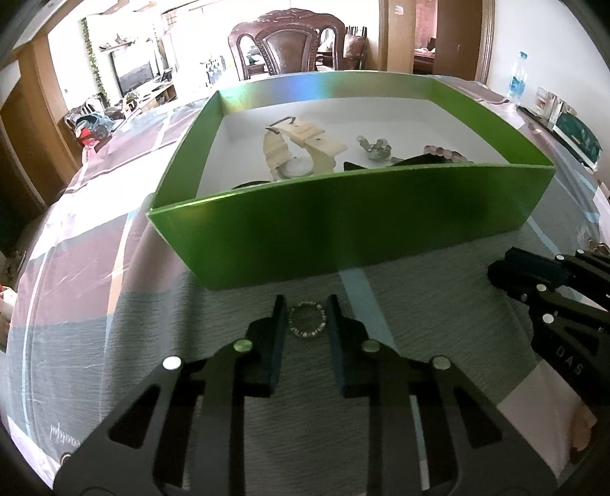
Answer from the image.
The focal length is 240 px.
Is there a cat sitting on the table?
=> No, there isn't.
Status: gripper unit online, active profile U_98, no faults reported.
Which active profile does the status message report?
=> The status message reports active profile U_98.
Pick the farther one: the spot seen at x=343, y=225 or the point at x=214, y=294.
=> the point at x=214, y=294
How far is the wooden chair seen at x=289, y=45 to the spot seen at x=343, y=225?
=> around 36.5 in
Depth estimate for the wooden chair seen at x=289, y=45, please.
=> around 26.0 in
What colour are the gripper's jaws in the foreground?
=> Black
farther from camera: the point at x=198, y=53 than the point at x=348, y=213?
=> yes
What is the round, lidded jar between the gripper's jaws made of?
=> It isn't a lidded jar between the jaws but a small, open ring-shaped item.
